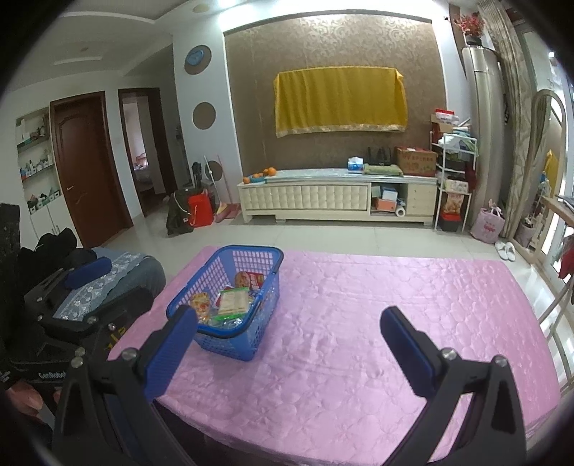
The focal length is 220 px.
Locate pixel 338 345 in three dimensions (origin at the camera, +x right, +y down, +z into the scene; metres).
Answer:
(0.100, 0.204, 0.397)

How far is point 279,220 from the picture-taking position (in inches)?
76.52

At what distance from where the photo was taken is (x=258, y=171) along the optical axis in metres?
2.122

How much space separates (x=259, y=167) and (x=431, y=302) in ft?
6.529

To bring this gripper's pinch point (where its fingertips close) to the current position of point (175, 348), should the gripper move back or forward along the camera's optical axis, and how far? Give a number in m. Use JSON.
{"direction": "back", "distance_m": 0.051}

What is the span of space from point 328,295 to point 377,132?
5.524 ft

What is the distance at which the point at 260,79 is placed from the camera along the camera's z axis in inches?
62.77

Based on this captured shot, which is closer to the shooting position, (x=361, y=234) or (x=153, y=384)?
(x=153, y=384)

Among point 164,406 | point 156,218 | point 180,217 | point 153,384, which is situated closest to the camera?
point 153,384

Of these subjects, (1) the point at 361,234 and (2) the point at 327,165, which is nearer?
(1) the point at 361,234

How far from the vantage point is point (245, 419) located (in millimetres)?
272

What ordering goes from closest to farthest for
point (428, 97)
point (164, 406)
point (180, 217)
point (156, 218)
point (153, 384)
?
point (153, 384) → point (164, 406) → point (428, 97) → point (180, 217) → point (156, 218)

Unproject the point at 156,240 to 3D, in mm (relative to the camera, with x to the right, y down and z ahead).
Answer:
(-1360, -35, 1968)

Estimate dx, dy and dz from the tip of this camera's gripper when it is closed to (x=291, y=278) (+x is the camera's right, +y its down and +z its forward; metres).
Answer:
(0.006, 0.061, 0.474)

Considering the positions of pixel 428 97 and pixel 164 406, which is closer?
pixel 164 406

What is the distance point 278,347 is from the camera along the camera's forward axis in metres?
0.409

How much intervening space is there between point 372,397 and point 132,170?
343.2cm

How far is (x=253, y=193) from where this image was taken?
184.7 centimetres

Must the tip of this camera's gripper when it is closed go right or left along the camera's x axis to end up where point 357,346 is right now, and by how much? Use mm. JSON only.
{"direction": "right", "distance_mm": 136}

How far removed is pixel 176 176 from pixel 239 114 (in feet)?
6.571

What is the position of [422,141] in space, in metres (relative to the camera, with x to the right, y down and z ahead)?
(1.190, -0.913, 1.525)

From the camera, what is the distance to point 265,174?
184.0cm

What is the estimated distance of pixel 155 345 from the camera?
0.225 ft

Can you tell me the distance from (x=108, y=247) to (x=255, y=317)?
8.657 feet

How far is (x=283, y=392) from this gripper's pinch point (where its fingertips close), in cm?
29.2

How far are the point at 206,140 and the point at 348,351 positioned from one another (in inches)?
89.99

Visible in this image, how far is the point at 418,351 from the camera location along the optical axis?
2.68 inches
